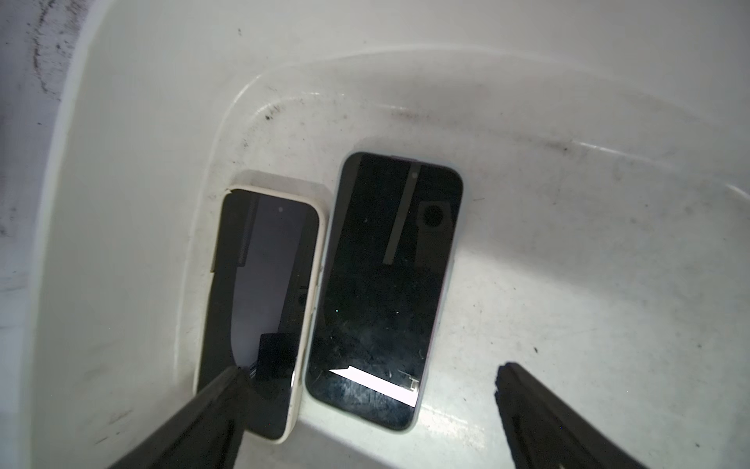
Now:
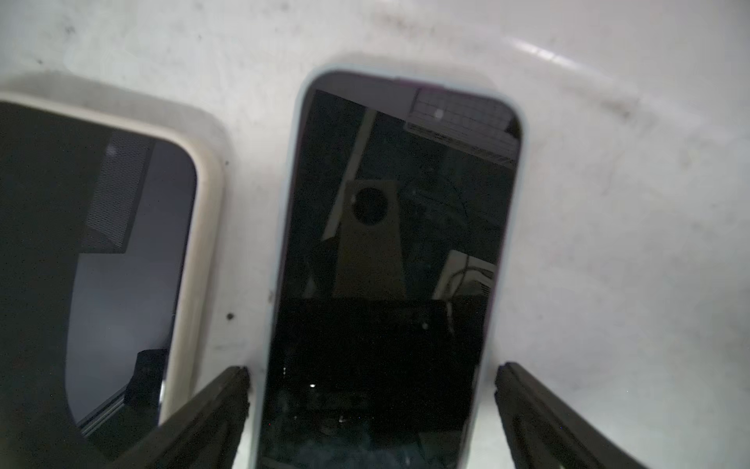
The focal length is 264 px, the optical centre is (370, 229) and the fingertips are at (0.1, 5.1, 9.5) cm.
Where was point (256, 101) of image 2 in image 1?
[332, 168]
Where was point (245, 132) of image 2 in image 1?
[326, 186]
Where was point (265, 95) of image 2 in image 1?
[336, 165]
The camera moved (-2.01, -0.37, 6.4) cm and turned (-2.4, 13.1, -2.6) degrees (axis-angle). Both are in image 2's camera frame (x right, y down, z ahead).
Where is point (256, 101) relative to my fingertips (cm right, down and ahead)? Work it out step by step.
Same point in image 1: (332, 168)
Lens distortion: small
With the camera's turn undone = (332, 168) rotated by (2.4, -13.1, 2.6) degrees = (270, 149)
Shift in y = 149 - 101 = 48 px
Pixels from centre = 149 - 229 = -80 px
Depth = (focal length * move down - pixels from centre * move ahead) / shift = (264 * (-0.37) - (-80) * 6.4) / 48 = (-97.68 - (-512)) / 48 = 414.32 / 48 = 8.6 cm
Right of the camera ~ -3.7 cm
Down from the camera ~ -3.9 cm
Offset = (right, down, depth) - fingertips = (-3.7, -3.9, 8.6) - (0.1, 5.1, 9.5) = (-3.8, -9.0, -0.9) cm
Between the fingers? no
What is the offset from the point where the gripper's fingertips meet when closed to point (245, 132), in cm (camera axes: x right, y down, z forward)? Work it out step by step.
Same point in image 1: (326, 186)
Lens distortion: small
With the camera's turn undone = (326, 186) rotated by (2.4, -13.1, 2.6) degrees = (262, 168)
Shift in y = 168 - 132 = 36 px
Pixels from centre = 168 - 229 = -61 px
Depth = (focal length * move down - pixels from centre * move ahead) / shift = (264 * (-0.37) - (-61) * 6.4) / 36 = (-97.68 - (-390.4)) / 36 = 292.72 / 36 = 8.1 cm
Right of the camera ~ -3.9 cm
Down from the camera ~ -2.8 cm
Offset = (right, down, depth) - fingertips = (-3.9, -2.8, 8.1) - (0.1, 5.1, 9.5) = (-4.0, -7.9, -1.4) cm
Between the fingers? no
